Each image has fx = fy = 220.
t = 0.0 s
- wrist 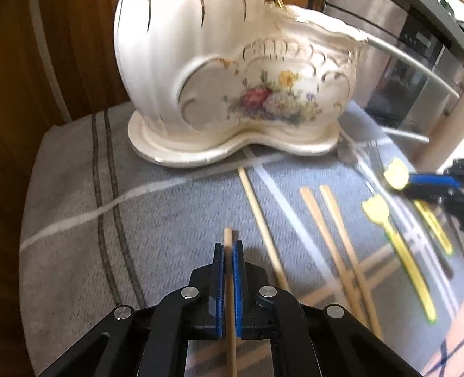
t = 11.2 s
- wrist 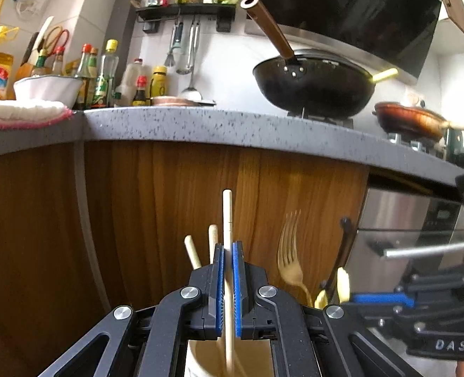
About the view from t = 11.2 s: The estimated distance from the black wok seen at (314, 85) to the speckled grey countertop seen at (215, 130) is 31.5 centimeters.
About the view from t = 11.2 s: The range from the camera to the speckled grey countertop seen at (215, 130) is 25.8 centimeters.
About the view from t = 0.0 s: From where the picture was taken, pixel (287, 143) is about 16.3 centimeters away.
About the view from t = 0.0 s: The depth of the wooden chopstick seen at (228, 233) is 13.8 centimeters.
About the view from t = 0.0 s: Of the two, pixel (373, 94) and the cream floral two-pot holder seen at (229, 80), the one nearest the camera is the cream floral two-pot holder seen at (229, 80).
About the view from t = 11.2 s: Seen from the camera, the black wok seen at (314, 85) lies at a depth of 43.1 centimeters.
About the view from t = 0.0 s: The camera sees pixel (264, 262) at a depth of 13.0 centimeters.
